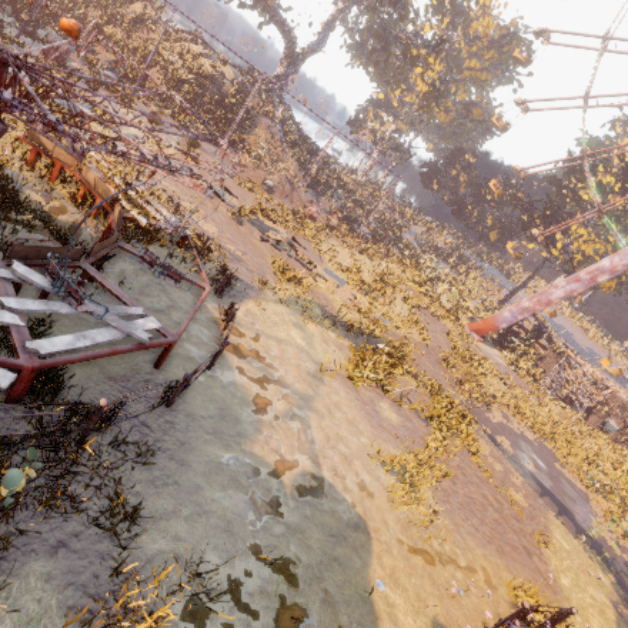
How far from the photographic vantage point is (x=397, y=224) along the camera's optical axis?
180 ft

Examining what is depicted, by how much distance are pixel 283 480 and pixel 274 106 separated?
127 feet

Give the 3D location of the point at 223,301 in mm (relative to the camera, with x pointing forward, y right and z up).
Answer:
(14435, -2888, 385)

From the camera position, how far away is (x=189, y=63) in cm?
3480

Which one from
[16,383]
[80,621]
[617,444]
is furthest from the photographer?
[617,444]

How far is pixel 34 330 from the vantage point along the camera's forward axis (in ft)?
29.3

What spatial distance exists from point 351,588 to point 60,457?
5.62 m

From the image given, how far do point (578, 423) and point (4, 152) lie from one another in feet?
116

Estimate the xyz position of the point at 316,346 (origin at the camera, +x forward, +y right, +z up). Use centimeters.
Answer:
(1579, 6, -111)

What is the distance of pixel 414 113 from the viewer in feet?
213

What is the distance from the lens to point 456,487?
14.0m

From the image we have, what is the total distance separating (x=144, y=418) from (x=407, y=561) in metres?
6.40

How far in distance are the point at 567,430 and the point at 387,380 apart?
696 inches

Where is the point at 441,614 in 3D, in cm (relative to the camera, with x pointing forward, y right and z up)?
(938, 258, -608)

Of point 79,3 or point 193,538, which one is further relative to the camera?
point 79,3

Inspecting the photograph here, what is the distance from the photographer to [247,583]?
7.31 metres

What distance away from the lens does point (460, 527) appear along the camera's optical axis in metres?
12.5

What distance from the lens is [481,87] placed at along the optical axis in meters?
60.1

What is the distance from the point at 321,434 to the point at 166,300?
5.52m

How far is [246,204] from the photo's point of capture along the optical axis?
84.7 feet

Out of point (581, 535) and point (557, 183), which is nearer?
point (581, 535)

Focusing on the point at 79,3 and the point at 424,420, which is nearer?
the point at 424,420

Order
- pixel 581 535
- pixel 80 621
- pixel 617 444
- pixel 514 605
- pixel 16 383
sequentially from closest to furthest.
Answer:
pixel 80 621 < pixel 16 383 < pixel 514 605 < pixel 581 535 < pixel 617 444
